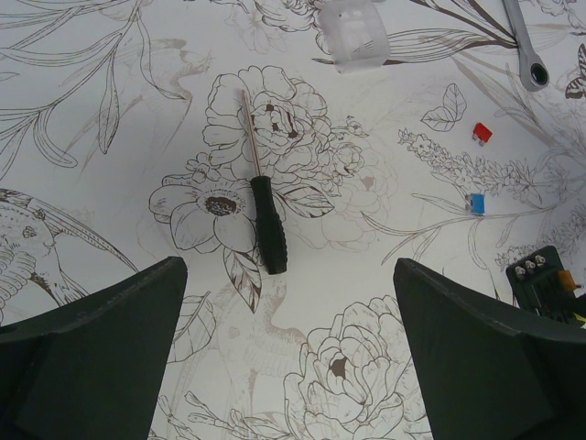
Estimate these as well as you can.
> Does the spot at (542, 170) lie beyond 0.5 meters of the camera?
nope
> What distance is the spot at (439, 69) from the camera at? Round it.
around 36 centimeters
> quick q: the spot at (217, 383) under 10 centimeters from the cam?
nope
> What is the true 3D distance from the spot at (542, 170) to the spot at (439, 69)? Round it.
around 16 centimeters
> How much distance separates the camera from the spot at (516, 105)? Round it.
around 39 centimeters
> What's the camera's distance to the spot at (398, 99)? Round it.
around 34 centimeters
